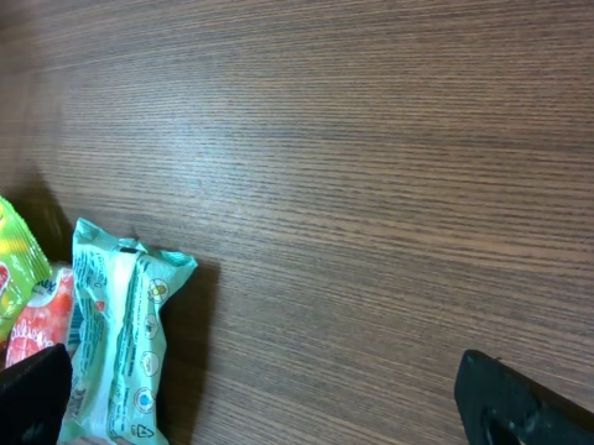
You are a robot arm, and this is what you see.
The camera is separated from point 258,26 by 9 inches.
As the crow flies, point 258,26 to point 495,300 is 7 inches.
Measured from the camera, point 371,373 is 7 inches away.
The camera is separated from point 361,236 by 8 inches.
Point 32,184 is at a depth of 11 inches.
